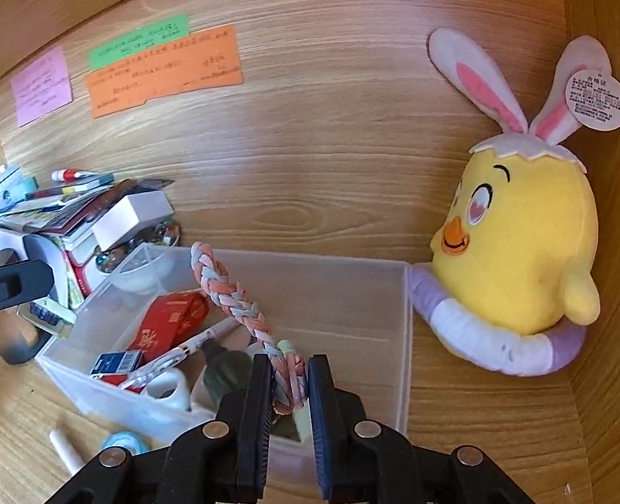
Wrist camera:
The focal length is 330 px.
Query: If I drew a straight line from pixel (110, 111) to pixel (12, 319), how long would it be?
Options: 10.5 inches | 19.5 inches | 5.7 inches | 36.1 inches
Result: 10.5 inches
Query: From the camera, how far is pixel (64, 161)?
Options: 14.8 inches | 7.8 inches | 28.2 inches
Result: 14.8 inches
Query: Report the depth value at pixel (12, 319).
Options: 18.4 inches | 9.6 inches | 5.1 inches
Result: 9.6 inches
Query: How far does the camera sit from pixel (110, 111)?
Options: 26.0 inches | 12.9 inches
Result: 12.9 inches
